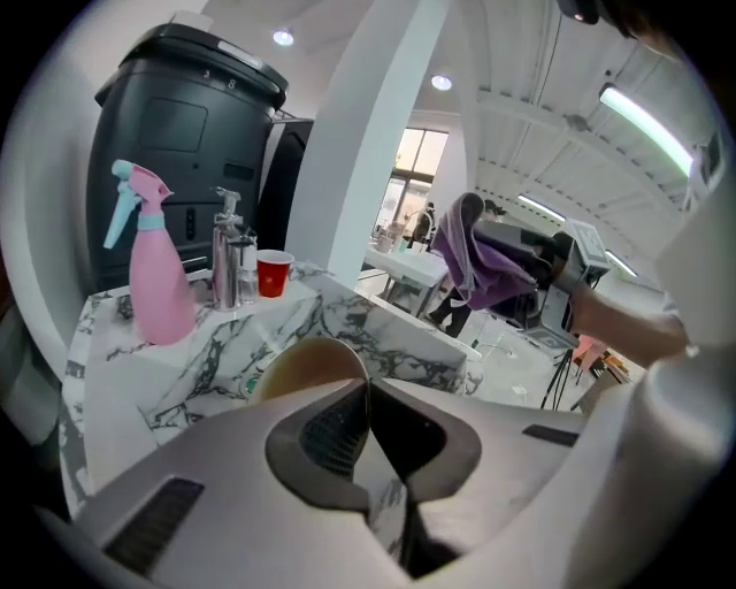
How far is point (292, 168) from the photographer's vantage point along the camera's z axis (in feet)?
2.109

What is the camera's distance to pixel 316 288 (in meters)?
0.394

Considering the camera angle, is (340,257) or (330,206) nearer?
(330,206)

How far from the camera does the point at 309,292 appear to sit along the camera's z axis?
1.221 feet

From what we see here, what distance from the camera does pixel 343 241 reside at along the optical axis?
1.726 ft

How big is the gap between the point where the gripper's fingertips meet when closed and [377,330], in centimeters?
23.0

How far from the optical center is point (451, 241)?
0.172m

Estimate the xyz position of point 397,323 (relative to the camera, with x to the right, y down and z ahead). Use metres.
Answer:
(0.057, 0.053, 0.313)

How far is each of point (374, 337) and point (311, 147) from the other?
2.019 ft

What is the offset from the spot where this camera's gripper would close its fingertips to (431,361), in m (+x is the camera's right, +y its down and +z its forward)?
(0.110, 0.068, 0.183)

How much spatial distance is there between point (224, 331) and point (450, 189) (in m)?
5.209

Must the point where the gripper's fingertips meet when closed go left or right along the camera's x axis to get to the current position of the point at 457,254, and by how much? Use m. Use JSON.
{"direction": "right", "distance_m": 0.088}

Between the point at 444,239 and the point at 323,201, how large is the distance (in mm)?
416

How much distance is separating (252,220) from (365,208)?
0.402 meters

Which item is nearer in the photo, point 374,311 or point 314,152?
point 374,311

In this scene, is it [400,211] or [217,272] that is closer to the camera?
[217,272]

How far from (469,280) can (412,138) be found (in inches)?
229.29

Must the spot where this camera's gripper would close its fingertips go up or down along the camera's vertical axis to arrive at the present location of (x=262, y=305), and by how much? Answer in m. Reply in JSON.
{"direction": "up", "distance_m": 0.034}

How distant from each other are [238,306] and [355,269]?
468 mm

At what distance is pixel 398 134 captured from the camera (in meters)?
0.462

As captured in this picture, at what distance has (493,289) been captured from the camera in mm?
169

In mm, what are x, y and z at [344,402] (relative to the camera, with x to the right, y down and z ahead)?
(-11, 55, 81)

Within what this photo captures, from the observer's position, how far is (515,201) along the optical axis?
3.208 meters

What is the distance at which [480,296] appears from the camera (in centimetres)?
18.0

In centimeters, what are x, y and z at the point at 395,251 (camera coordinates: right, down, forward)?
(20.5, -31.0, 121.4)

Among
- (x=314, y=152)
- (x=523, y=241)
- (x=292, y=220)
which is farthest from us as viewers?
(x=292, y=220)

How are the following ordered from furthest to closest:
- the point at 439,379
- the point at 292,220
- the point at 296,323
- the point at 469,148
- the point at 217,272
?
the point at 469,148 > the point at 292,220 > the point at 296,323 > the point at 439,379 > the point at 217,272
